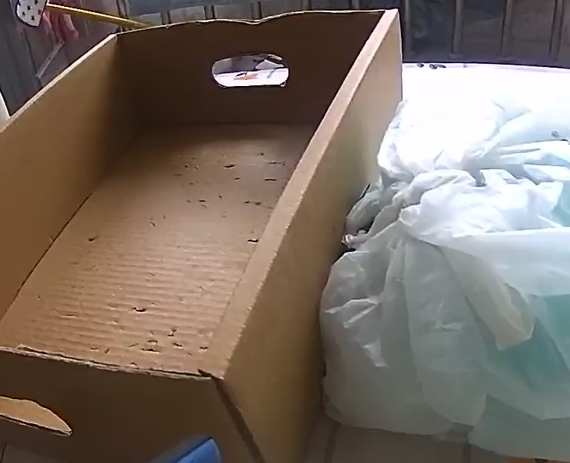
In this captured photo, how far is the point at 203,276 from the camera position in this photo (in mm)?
404

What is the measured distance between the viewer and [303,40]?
48.8 cm

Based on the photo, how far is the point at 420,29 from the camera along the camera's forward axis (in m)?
1.55

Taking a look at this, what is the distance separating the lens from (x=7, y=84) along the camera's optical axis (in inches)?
43.25

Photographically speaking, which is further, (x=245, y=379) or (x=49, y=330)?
(x=49, y=330)

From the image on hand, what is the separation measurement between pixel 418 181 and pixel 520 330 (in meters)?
0.08

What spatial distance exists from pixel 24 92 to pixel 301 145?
3.018 ft

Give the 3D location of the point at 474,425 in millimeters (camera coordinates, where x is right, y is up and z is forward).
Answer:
(81, -84, 227)

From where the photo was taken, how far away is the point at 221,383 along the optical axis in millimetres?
183

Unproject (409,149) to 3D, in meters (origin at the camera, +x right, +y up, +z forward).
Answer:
(0.059, 0.040, 0.269)

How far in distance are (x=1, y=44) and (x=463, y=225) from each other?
1150 millimetres

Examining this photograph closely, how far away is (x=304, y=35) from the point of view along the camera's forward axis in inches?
19.13

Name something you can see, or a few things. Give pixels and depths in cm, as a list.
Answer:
- crumpled pale green plastic bag (520,276): 19.1 cm
- empty cardboard box (155,238): 44.9 cm

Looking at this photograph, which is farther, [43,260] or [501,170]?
[43,260]

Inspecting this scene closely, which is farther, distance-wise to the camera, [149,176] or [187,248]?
[149,176]

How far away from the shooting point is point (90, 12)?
1556 mm

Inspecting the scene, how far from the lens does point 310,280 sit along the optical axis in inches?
10.41

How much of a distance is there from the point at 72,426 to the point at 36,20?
1.18 m
